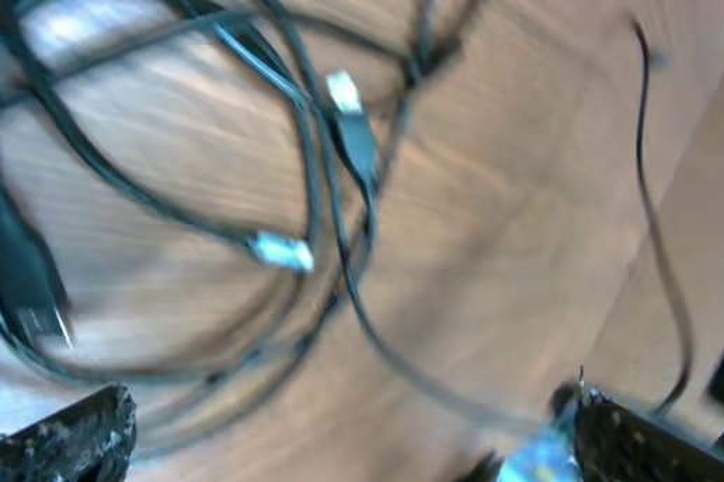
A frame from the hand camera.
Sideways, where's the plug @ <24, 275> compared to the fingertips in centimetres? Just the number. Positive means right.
-9.7
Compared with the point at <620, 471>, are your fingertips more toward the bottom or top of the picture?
top
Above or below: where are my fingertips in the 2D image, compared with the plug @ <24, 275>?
below
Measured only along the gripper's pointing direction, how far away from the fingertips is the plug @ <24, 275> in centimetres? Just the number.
4.4
